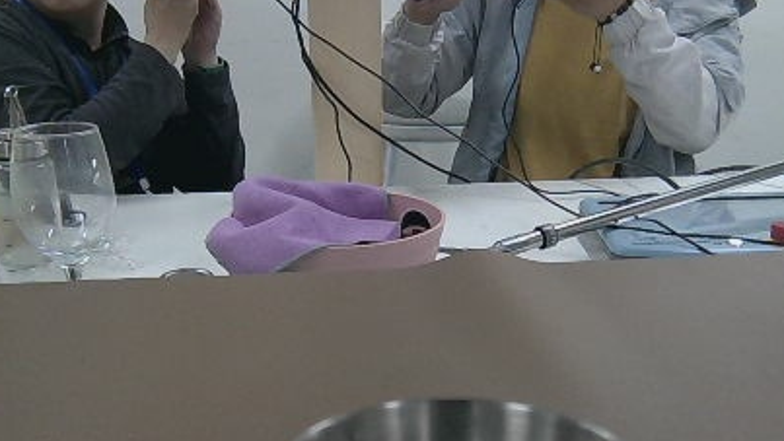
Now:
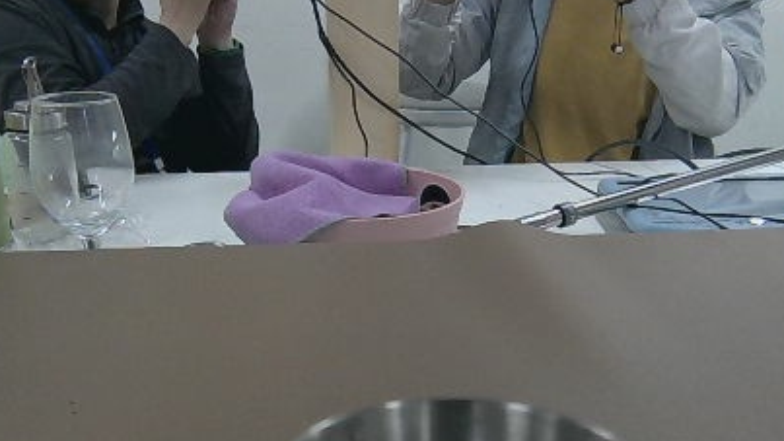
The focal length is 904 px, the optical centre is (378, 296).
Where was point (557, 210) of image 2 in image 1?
[538, 232]
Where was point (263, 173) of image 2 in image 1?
[245, 200]
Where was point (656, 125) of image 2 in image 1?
[637, 142]
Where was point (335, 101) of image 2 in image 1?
[319, 121]
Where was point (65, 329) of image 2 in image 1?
[44, 365]
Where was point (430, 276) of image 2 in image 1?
[408, 307]
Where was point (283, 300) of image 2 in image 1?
[261, 333]
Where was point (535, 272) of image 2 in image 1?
[512, 302]
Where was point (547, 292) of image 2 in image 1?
[523, 323]
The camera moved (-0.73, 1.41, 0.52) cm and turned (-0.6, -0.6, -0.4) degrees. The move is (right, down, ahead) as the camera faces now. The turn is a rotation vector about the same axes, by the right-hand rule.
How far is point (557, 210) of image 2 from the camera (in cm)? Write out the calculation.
Match in image 1: (538, 232)
Lens distortion: small
With the camera's turn undone = (538, 232) rotated by (0.6, 0.6, 0.4) degrees = (548, 224)
Disparity in y = 224 - 210 = 14 px
Pixels from centre = 224 - 296 = -72 px
Depth = (focal length × move down - pixels from centre × move ahead) / disparity = (904 × 1.41 - (-72) × 0.52) / 14 = (1274.64 - (-37.44)) / 14 = 1312.08 / 14 = 93.7 cm
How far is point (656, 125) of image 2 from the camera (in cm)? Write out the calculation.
Match in image 1: (637, 142)
Lens distortion: small
With the camera's turn undone = (637, 142) rotated by (0.6, 0.6, 0.4) degrees = (649, 134)
Disparity in y = 134 - 125 = 9 px, too small to triangulate
Estimated depth ≈ 136.1 cm
